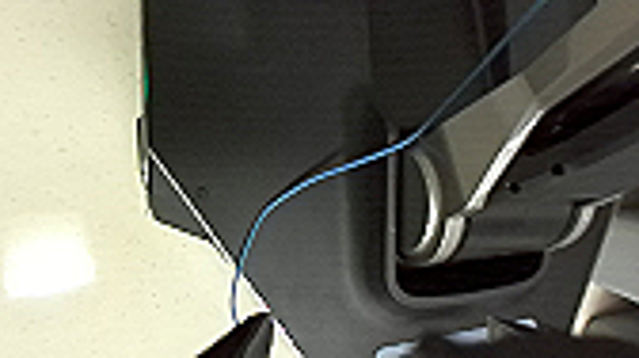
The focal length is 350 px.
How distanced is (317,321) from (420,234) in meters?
0.135

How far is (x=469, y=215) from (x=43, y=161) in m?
0.643

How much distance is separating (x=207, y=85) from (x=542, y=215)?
1.115 feet

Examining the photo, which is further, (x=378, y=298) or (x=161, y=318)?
(x=161, y=318)

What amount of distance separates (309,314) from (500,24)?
42.3 centimetres

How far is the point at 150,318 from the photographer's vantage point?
622 millimetres

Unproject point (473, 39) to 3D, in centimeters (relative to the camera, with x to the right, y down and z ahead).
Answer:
(20.7, -18.7, 46.2)

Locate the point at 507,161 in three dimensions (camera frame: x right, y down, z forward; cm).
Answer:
(13.8, -1.3, 25.2)

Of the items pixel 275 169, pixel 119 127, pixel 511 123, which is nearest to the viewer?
pixel 511 123

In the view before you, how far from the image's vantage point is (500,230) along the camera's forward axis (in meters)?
0.311

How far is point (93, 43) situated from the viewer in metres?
0.566

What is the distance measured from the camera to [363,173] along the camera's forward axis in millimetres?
350

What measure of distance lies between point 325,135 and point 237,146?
3.47 inches

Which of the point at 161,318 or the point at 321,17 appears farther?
the point at 161,318

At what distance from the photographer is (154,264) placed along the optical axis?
0.618m

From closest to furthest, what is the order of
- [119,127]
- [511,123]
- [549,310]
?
[511,123] → [549,310] → [119,127]

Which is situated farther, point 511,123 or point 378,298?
point 378,298

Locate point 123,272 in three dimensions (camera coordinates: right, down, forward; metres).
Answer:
(-0.345, 0.164, 0.607)

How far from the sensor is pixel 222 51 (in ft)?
1.110

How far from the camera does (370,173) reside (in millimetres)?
350

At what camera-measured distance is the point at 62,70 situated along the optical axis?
0.559 metres

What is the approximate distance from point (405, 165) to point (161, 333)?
56.0cm

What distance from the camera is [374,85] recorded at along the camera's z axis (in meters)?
0.417
